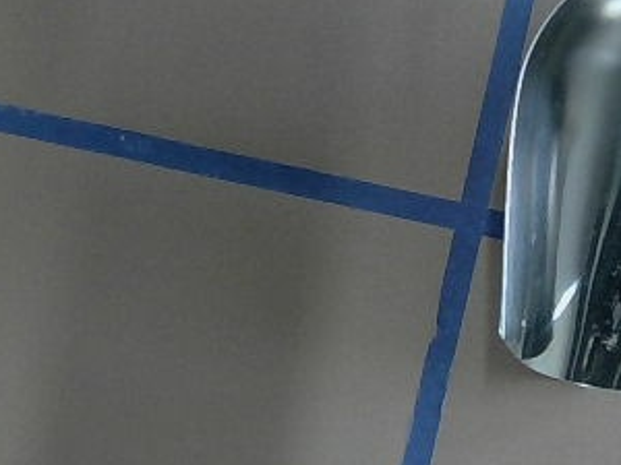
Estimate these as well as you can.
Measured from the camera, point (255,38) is 0.34m away.
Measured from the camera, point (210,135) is 0.34m away.
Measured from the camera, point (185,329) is 0.34m away.
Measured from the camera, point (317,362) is 0.34m away.
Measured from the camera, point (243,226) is 0.34m away.
